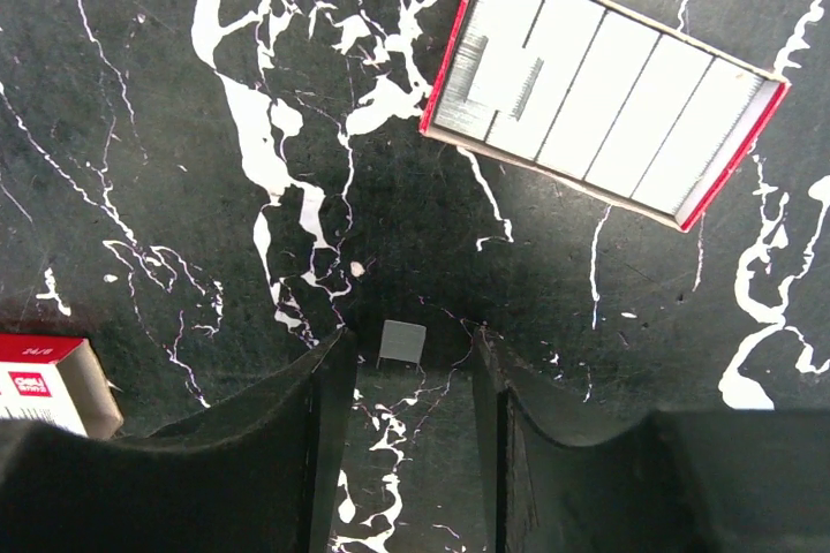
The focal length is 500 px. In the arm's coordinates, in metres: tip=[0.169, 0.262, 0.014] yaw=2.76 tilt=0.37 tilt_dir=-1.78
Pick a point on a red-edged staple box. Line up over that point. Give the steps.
Red-edged staple box: pixel (20, 377)
Spot straight below the gripper: (411, 335)
Gap right in the image ~ -0.112 m
Gap up in the image ~ -0.006 m
Image right, in the arm's axes = (cos(yaw), sin(yaw)) = (cos(2.76), sin(2.76)) = (-0.928, 0.372)
Image up, in the arm's axes = (-sin(yaw), cos(yaw)) = (-0.372, -0.928)
Move = gap right * image right + gap up * image up = -0.112 * (-0.928, 0.372) + (-0.006) * (-0.372, -0.928) = (0.106, -0.036) m
Target = tip + move = (0.169, 0.262) + (0.106, -0.036) = (0.275, 0.226) m
Length of the move = sqrt(0.106**2 + (-0.036)**2) = 0.112 m
Lined up already (within 0.02 m)? 0.112 >= 0.02, so no
